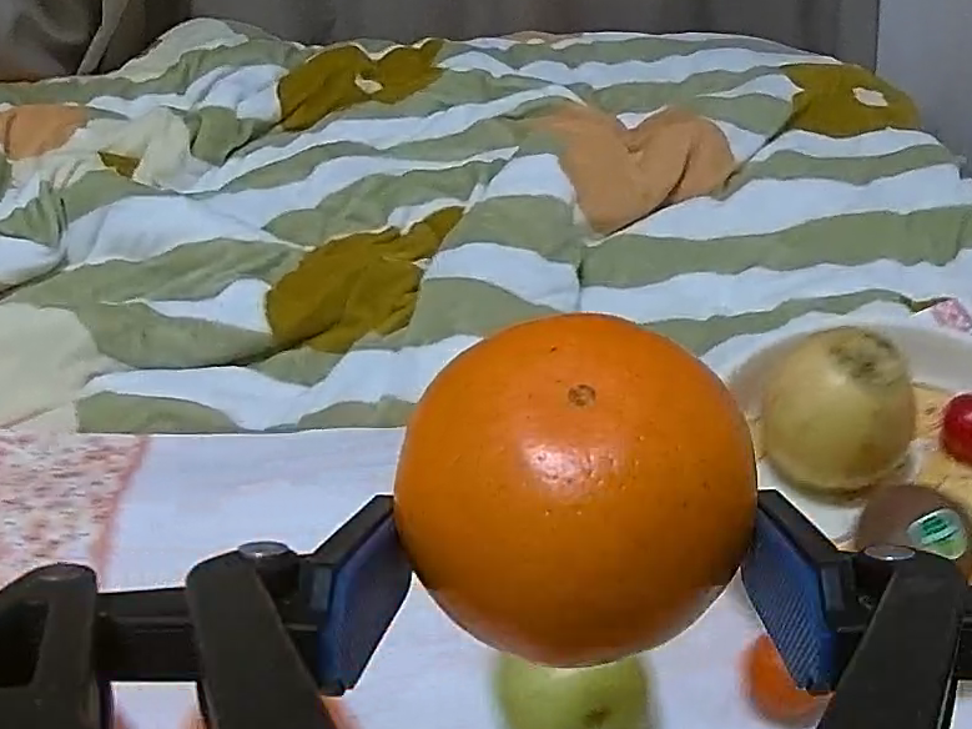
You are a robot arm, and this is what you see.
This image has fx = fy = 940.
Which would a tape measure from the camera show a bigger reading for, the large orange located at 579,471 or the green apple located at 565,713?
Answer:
The green apple.
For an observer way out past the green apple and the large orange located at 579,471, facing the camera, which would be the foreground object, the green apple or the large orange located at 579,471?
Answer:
The green apple.
